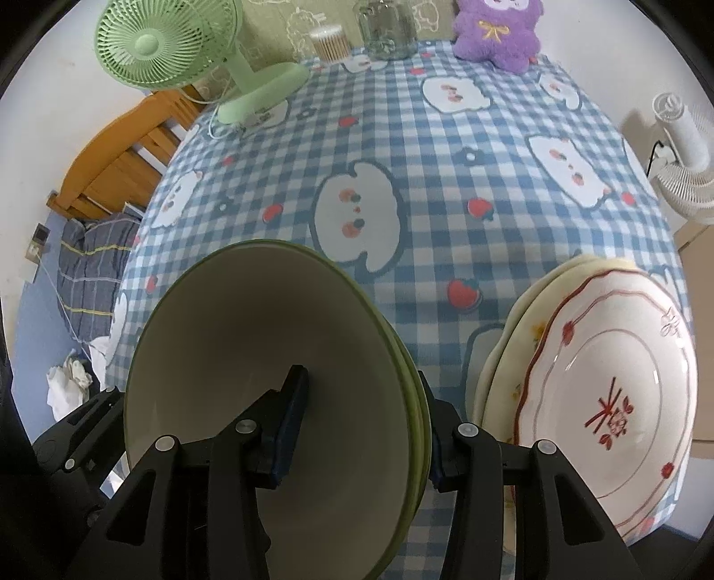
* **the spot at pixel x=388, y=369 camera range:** 7 centimeters
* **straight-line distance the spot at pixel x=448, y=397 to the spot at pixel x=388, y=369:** 12 centimeters
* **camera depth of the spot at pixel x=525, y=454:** 7 centimeters
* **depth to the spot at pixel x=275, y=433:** 8 centimeters
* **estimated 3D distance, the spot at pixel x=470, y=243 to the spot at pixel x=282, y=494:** 20 centimeters
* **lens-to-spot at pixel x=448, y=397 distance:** 16 centimeters
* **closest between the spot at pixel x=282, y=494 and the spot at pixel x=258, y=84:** the spot at pixel x=282, y=494
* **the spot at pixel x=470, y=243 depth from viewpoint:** 19 centimeters
